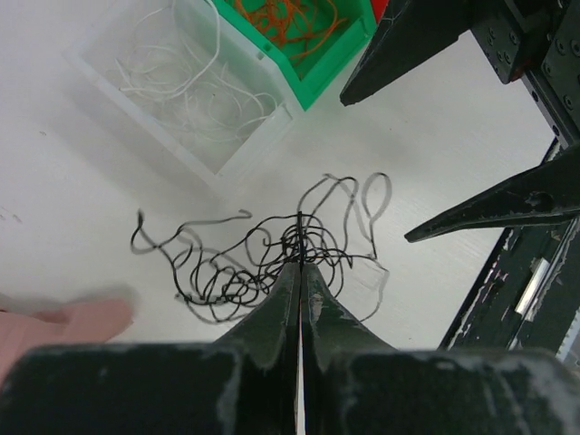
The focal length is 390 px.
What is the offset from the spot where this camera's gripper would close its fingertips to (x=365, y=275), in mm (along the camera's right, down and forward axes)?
(78, 44, 273)

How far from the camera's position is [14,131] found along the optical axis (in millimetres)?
405

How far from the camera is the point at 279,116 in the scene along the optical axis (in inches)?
15.11

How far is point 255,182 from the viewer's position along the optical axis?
1.376 feet

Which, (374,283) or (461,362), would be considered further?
(374,283)

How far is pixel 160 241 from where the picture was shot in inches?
16.07

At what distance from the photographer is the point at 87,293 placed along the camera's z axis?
39.9 cm

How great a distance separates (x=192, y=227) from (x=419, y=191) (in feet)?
0.820

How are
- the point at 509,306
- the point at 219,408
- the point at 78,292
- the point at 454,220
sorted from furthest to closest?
1. the point at 509,306
2. the point at 78,292
3. the point at 454,220
4. the point at 219,408

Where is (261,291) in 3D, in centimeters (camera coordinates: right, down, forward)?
(-3.0, 7.8, 41.3)

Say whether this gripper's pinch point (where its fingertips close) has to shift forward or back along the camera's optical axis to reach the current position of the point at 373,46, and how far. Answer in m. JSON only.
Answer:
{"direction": "forward", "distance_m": 0.042}

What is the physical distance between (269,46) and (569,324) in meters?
0.444

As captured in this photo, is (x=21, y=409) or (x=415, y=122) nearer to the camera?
(x=21, y=409)

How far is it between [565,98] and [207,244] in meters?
0.337

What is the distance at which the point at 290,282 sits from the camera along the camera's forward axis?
11.6 centimetres

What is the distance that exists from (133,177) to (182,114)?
0.082m

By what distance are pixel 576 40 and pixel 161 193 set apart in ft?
1.210

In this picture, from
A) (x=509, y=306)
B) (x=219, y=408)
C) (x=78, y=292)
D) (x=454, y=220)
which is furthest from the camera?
(x=509, y=306)

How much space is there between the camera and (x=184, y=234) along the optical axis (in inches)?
16.17

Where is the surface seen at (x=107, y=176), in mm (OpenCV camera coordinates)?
(-188, -42, 409)

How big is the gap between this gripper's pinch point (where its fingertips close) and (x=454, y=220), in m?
0.077

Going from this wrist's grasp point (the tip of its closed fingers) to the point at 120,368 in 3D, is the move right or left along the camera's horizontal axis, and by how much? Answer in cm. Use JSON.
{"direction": "left", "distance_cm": 1.8}

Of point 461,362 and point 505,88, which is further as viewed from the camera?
point 505,88

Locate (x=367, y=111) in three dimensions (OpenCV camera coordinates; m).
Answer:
(0.087, -0.119, 0.434)

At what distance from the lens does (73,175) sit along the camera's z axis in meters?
0.407

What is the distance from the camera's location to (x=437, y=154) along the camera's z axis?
0.437 m

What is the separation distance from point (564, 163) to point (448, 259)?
324mm
